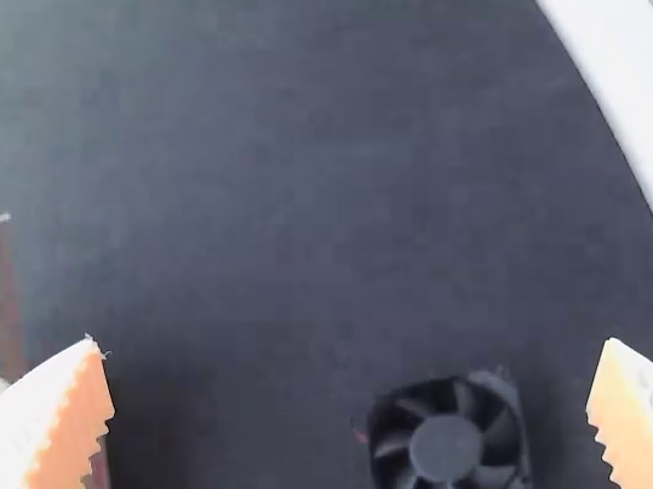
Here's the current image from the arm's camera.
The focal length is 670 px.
Please determine how far apart the cooling fan at (x=446, y=447) and pixel (x=456, y=282) are. In cm, please. Number only. 12.4
What is the distance between the camera and the cooling fan at (x=446, y=447)? In cm, please. Number only. 37.0
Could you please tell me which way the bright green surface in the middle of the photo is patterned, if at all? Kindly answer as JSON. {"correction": "The surface is dark grey or nearly black, not bright green.", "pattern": "It looks plain, with no clear pattern."}
Tell me the distance from the camera to pixel (x=57, y=122). In cm, please. Number only. 60.8
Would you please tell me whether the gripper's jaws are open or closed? The gripper's jaws are open, with a wide gap between them.
28 centimeters — is the black mat at (x=310, y=134) closer than that to the camera? Return a boolean. false
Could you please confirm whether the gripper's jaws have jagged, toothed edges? Yes, they do.
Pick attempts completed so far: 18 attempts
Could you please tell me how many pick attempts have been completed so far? 18 attempts
